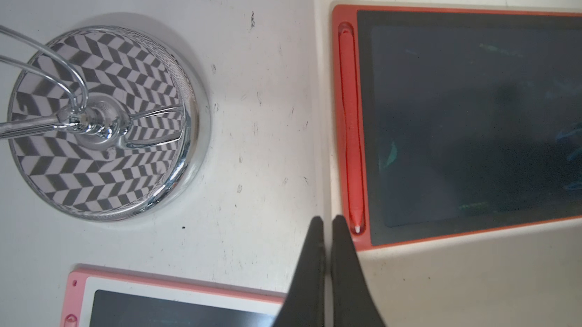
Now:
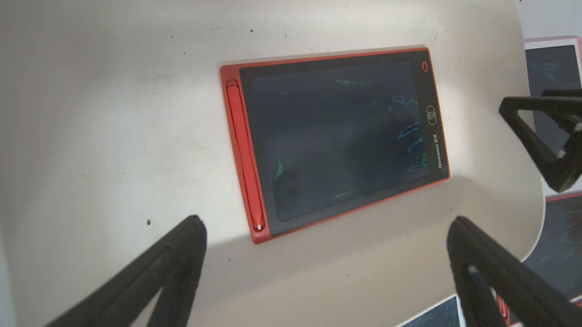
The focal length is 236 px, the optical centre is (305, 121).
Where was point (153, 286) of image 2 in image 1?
on the gripper
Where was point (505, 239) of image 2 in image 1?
out of view
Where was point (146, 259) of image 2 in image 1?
on the gripper
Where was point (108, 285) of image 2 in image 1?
on the gripper
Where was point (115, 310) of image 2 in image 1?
on the gripper
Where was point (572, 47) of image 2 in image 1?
out of view
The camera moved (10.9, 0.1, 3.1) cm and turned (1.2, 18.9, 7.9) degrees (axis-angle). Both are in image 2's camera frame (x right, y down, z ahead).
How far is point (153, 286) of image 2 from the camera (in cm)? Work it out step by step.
Same point in image 1: it moves with the camera, so can't triangulate
Depth by eye ≈ 6.7 cm
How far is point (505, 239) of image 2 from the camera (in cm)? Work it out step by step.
Same point in image 1: out of view, so can't triangulate
Depth by eye ≈ 22.7 cm
